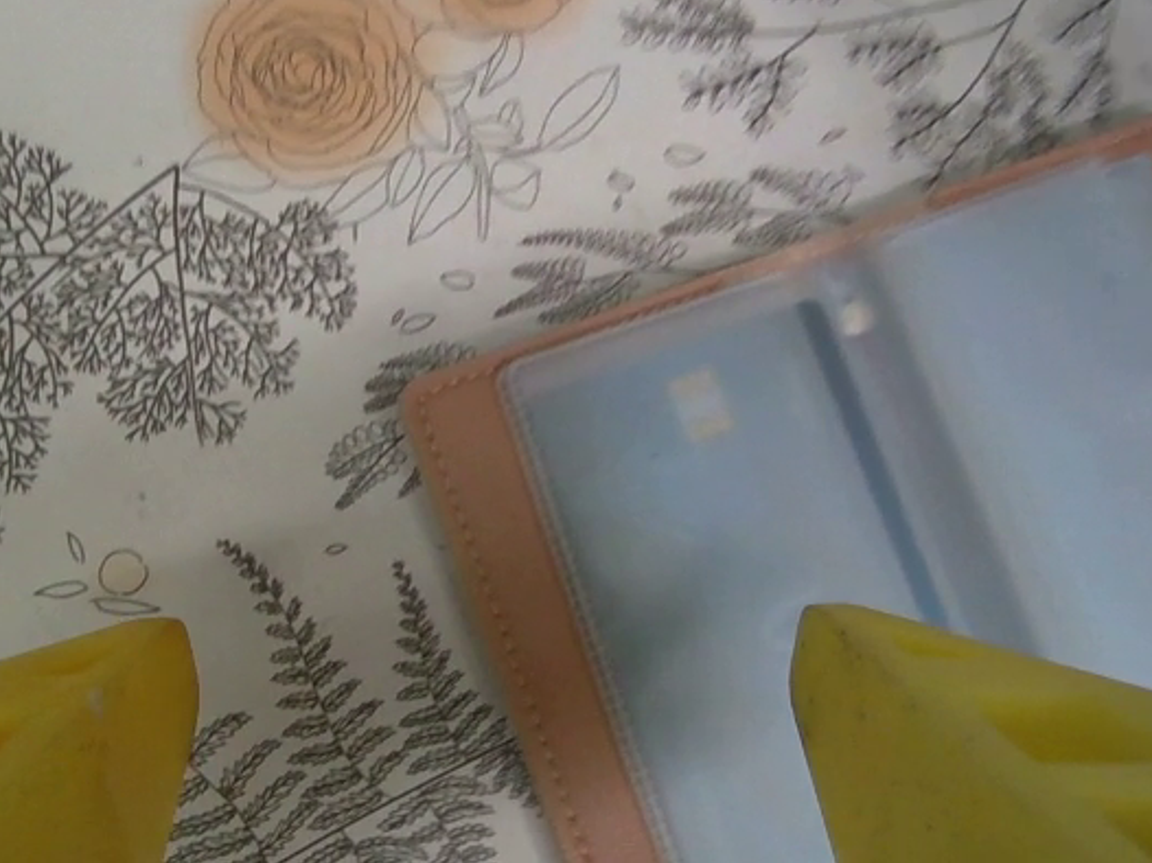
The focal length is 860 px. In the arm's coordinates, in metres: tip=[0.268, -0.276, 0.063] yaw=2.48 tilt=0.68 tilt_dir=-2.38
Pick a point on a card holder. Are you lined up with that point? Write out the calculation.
Card holder: pixel (905, 412)
Spot straight below the gripper: (460, 616)
Error right in the picture ≈ 0.074 m
Error up in the picture ≈ 0.032 m
Picture right, in the arm's axes = (cos(yaw), sin(yaw)) = (cos(2.48), sin(2.48)) = (-0.789, 0.614)
Picture up, in the arm's axes = (-sin(yaw), cos(yaw)) = (-0.614, -0.789)
Move = error right · picture right + error up · picture up = 0.074 · (-0.789, 0.614) + 0.032 · (-0.614, -0.789) = (-0.078, 0.020) m
Goal = tip + move = (0.268, -0.276) + (-0.078, 0.020) = (0.190, -0.256) m
Distance to move = √((-0.078)² + 0.020²) = 0.081 m
Lined up (within 0.02 m)? 0.081 ≥ 0.02, so no
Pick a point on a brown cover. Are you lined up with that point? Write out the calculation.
Brown cover: pixel (463, 439)
Spot straight below the gripper: (460, 616)
Error right in the picture ≈ 0.000 m
Error up in the picture ≈ 0.028 m
Picture right, in the arm's axes = (cos(yaw), sin(yaw)) = (cos(2.48), sin(2.48)) = (-0.789, 0.614)
Picture up, in the arm's axes = (-sin(yaw), cos(yaw)) = (-0.614, -0.789)
Move = error right · picture right + error up · picture up = 0.000 · (-0.789, 0.614) + 0.028 · (-0.614, -0.789) = (-0.017, -0.022) m
Goal = tip + move = (0.268, -0.276) + (-0.017, -0.022) = (0.251, -0.298) m
Distance to move = √((-0.017)² + (-0.022)²) = 0.028 m
Lined up (within 0.02 m)? 0.028 ≥ 0.02, so no
